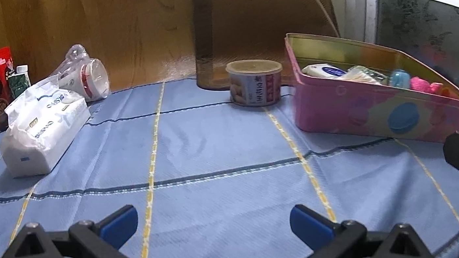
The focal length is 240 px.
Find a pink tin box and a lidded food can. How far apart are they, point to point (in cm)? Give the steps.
Pink tin box: at (371, 109), depth ≈ 24.0 cm
Lidded food can: at (255, 82), depth ≈ 32.3 cm
Offset in the image plane ≈ 13.5 cm
Depth offset = 32.3 - 24.0 = 8.3 cm
Straight-line distance = sqrt(offset in the image plane^2 + depth offset^2) = sqrt(13.5^2 + 8.3^2) = 15.8 cm
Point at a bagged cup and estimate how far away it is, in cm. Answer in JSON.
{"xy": [86, 76], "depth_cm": 41.4}
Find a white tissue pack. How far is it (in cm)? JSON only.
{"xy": [44, 128], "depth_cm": 25.6}
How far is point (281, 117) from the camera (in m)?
0.310
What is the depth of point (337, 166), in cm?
22.4
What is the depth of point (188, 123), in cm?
31.9
